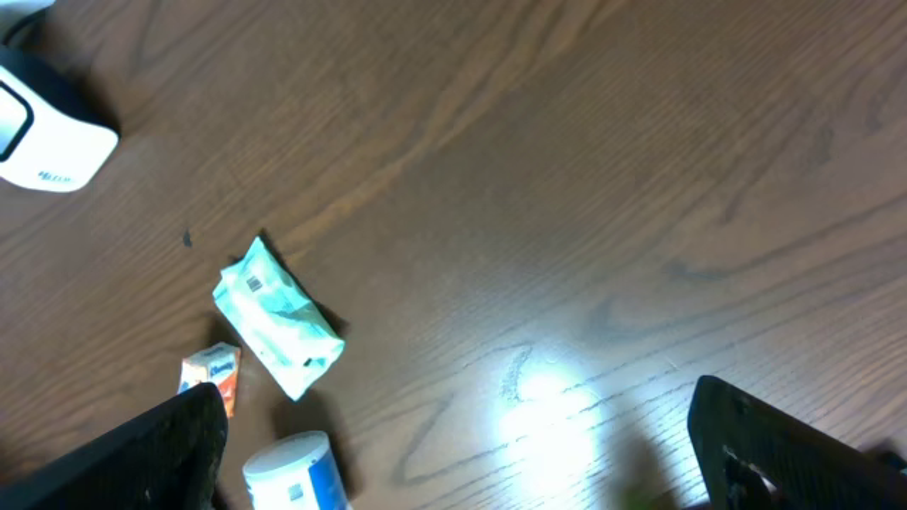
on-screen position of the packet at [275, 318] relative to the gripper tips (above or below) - above
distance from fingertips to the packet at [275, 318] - 35.2 centimetres
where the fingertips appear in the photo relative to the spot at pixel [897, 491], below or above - above
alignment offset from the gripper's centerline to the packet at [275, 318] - 15.7 centimetres left, 15.2 centimetres down
